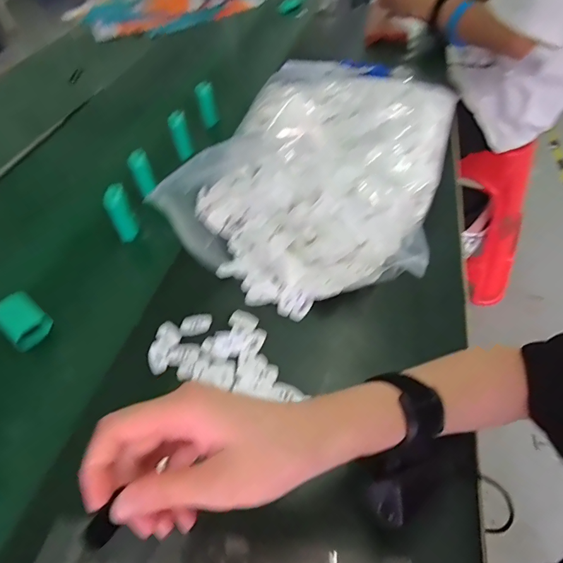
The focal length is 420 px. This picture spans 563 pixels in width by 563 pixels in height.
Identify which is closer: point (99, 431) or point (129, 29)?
point (99, 431)

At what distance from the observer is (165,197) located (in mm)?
478

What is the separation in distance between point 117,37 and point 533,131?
1129 millimetres

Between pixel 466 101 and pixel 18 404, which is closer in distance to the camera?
pixel 18 404

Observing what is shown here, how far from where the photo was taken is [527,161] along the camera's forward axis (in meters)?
1.027

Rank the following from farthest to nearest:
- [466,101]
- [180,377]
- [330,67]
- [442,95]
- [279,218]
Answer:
[466,101]
[330,67]
[442,95]
[279,218]
[180,377]

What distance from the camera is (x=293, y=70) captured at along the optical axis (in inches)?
32.94

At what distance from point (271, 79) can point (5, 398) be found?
0.633 meters

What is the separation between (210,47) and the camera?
1719mm

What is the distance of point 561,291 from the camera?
4.274ft

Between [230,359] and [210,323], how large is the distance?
51 millimetres

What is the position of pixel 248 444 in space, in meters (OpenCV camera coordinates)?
(-0.017, 0.084, 0.217)

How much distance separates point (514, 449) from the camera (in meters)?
0.454

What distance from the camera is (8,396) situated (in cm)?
44.6

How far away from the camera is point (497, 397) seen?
0.350 meters

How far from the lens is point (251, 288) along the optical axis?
0.470 m

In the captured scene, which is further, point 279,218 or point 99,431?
point 279,218

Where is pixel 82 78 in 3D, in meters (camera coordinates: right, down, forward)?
(-0.481, -0.490, 1.010)

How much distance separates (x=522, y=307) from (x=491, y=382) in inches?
44.92

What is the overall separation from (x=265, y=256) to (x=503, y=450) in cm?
34.0

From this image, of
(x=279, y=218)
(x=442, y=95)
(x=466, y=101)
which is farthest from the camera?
(x=466, y=101)

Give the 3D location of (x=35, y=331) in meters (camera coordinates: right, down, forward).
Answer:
(-0.269, 0.055, 0.458)

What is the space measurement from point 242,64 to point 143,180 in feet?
4.703
